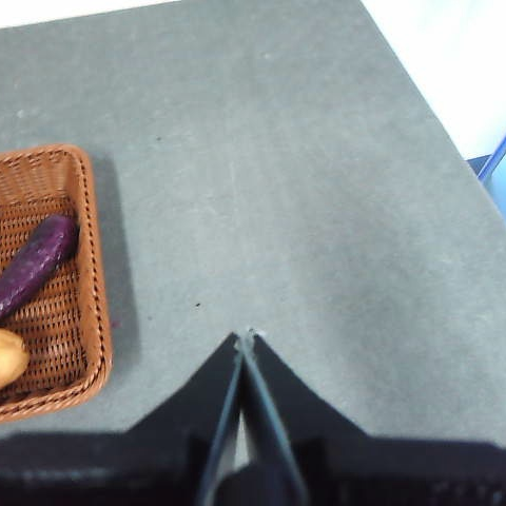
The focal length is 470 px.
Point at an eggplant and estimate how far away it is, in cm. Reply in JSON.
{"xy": [49, 247], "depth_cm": 47.7}
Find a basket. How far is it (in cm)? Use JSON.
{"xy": [19, 187], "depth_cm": 53.4}
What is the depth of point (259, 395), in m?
0.10
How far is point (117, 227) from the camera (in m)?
0.55
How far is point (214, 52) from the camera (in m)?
0.70
